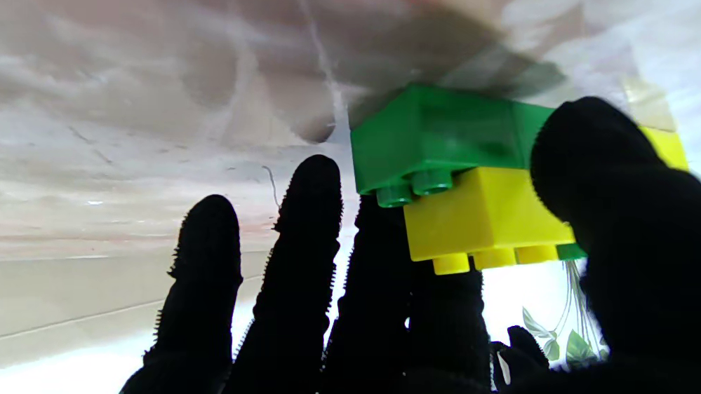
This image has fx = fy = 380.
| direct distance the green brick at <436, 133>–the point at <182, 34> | 0.05m |
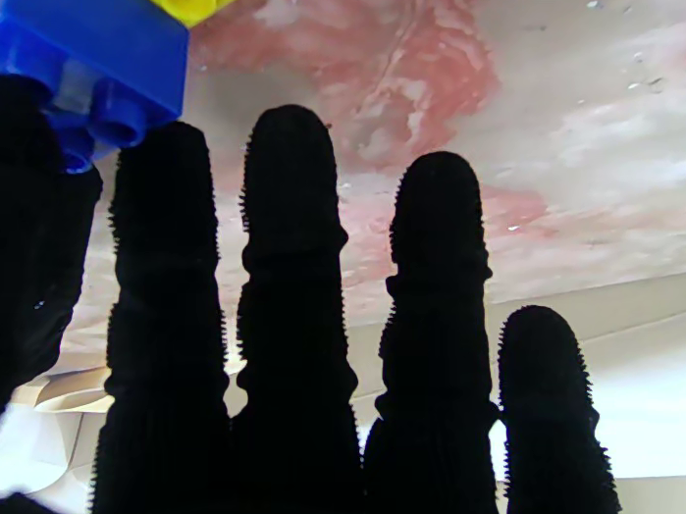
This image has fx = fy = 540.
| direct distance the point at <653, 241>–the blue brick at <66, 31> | 0.33m |
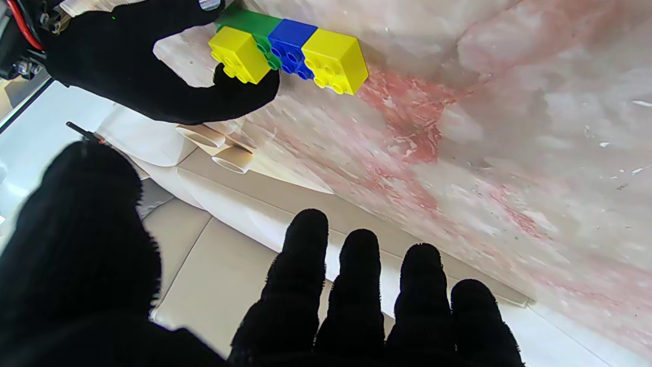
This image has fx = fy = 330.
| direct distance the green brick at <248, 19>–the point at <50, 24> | 0.14m |
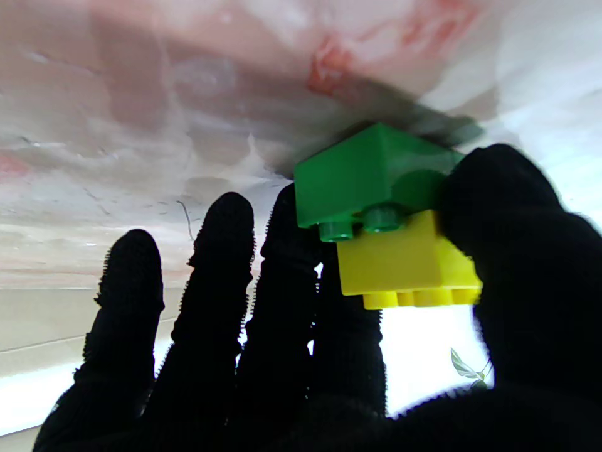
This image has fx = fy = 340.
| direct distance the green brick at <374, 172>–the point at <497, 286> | 0.03m |
